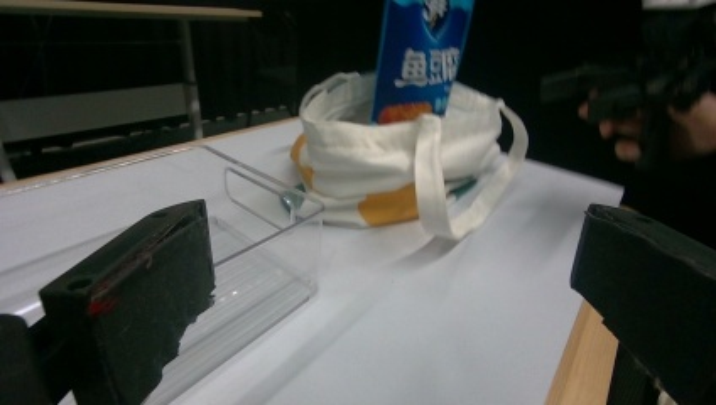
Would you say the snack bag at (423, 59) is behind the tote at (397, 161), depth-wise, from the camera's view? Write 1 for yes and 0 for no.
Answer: 1
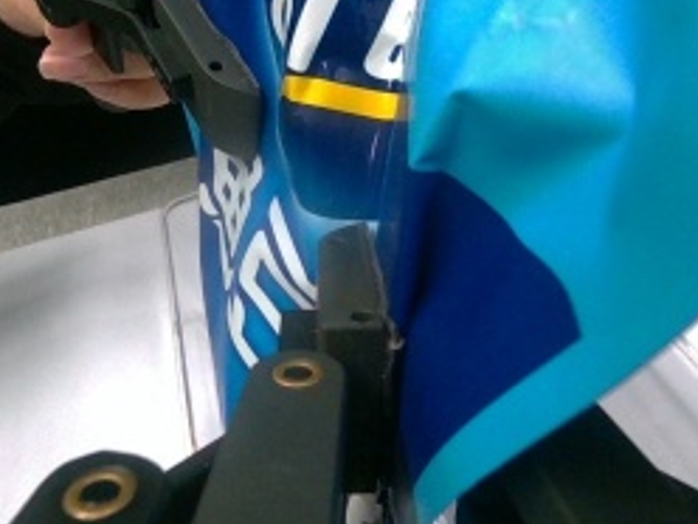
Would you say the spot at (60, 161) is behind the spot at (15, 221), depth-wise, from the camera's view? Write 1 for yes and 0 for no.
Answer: 0
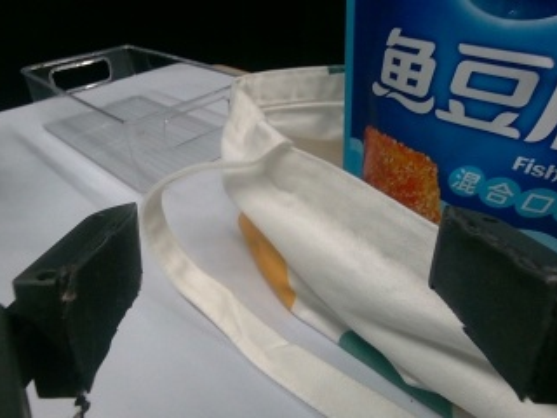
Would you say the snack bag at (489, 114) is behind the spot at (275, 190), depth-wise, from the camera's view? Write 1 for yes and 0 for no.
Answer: 0
